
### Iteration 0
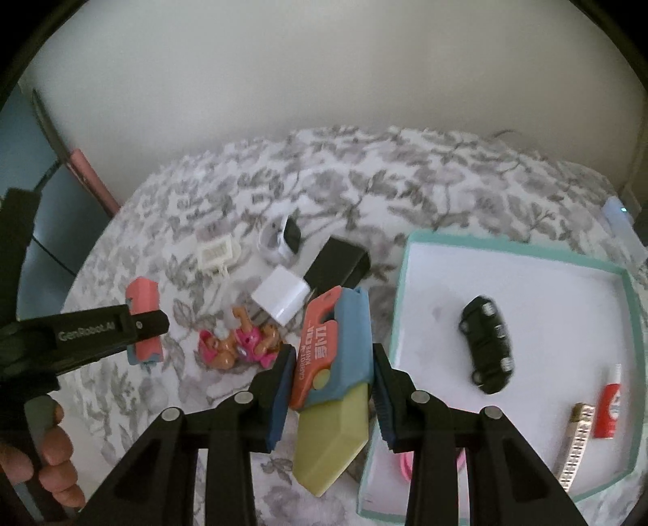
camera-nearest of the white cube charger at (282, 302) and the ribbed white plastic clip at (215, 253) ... white cube charger

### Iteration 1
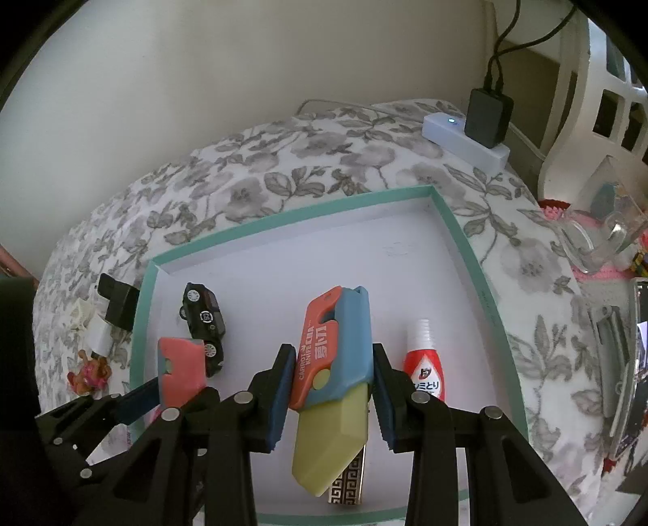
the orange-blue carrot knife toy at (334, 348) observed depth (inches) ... 4.3
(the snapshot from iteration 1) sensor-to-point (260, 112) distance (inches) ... 14.7

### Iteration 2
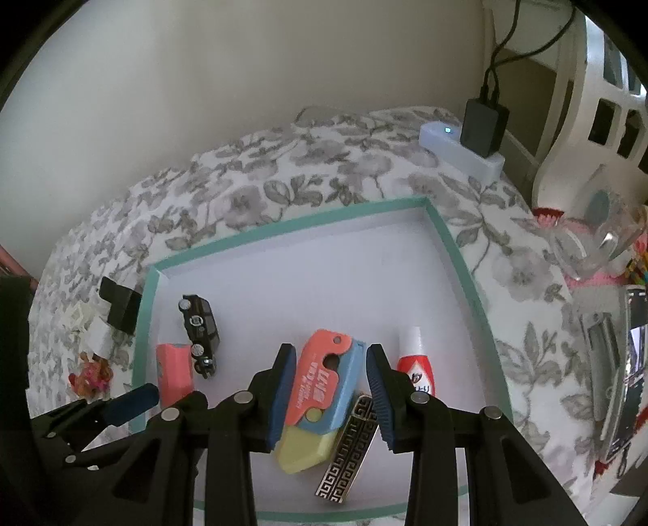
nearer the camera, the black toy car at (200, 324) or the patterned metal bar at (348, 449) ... patterned metal bar
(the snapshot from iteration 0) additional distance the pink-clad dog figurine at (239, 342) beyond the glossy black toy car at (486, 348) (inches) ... 2.1
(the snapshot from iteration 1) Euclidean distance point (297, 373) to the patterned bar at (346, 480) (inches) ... 3.2
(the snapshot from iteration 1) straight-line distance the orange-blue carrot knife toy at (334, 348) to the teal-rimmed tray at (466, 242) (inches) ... 5.0
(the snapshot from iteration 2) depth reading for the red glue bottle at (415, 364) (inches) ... 5.8
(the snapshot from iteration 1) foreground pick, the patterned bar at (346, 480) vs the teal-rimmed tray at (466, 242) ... patterned bar
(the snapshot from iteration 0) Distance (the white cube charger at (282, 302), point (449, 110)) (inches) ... 17.4
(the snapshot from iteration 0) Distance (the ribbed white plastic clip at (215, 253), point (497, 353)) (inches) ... 11.7
